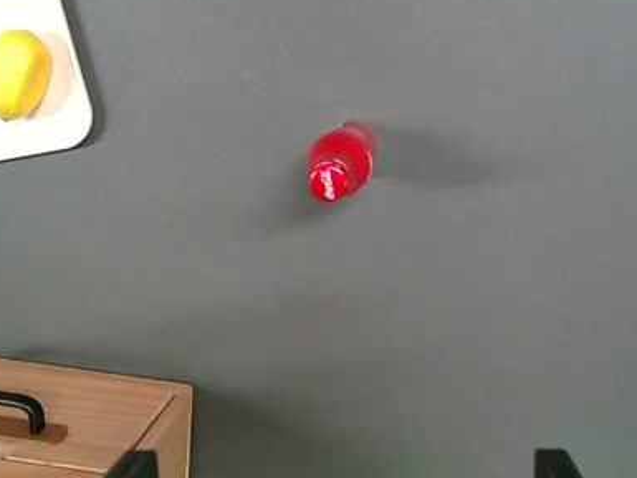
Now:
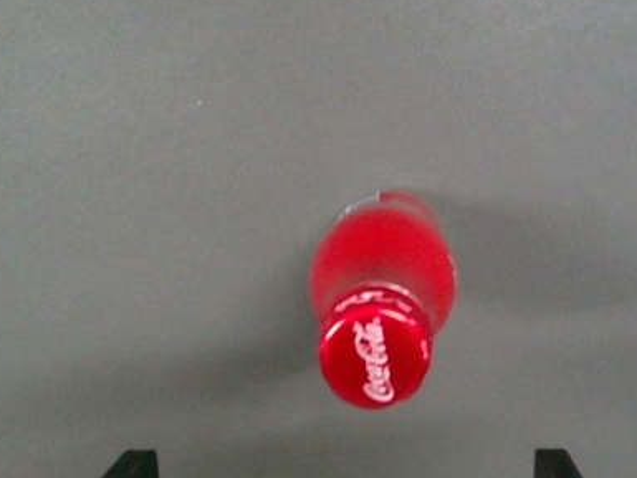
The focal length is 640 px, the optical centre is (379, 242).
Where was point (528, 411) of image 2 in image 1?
[428, 242]
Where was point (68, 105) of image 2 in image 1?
[176, 75]
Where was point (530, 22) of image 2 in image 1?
[424, 28]
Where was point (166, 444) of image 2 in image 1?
[231, 260]
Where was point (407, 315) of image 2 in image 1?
[337, 171]
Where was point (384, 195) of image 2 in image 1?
[345, 124]
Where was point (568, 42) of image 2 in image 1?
[445, 39]
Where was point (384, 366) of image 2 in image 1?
[329, 188]
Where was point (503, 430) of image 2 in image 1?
[414, 253]
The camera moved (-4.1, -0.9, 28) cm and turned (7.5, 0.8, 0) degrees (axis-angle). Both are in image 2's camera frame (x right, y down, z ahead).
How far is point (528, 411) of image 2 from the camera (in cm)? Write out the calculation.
Match in image 1: (428, 242)
Lens distortion: small
With the camera's turn undone = (428, 242) rotated by (-7.5, -0.8, 0) degrees = (419, 326)
Shift in x = 419 - 528 = -109 px
Pixels from centre = 419 - 379 = 40 px
Depth = (focal length × move right - pixels from centre × move ahead) / shift = (640 × (-4.1) - 40 × 28) / (-109) = (-2624 - 1120) / (-109) = -3744 / (-109) = 34.3 cm
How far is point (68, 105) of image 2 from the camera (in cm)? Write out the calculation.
Match in image 1: (176, 75)
Lens distortion: small
With the camera's turn undone = (176, 75) rotated by (-7.5, -0.8, 0) degrees = (171, 161)
Shift in x = 171 - 68 = 103 px
Pixels from centre = 171 - 379 = -208 px
Depth = (focal length × move right - pixels from centre × move ahead) / shift = (640 × (-4.1) - (-208) × 28) / 103 = (-2624 - (-5824)) / 103 = 3200 / 103 = 31.1 cm
